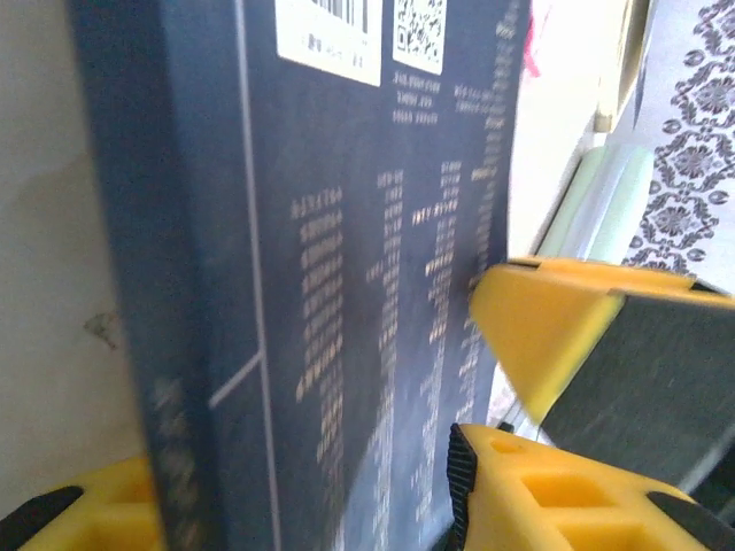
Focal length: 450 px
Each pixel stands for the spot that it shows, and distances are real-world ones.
d(the point at (x=719, y=349), the point at (x=671, y=216)) ... 44.2 centimeters
the point at (x=538, y=300) compared to the point at (x=570, y=149), nearer ... The point at (x=538, y=300)
distance camera to the point at (x=667, y=300) ... 9.4 centimeters
depth order the point at (x=671, y=216) vs the point at (x=85, y=483) - farther ... The point at (x=671, y=216)
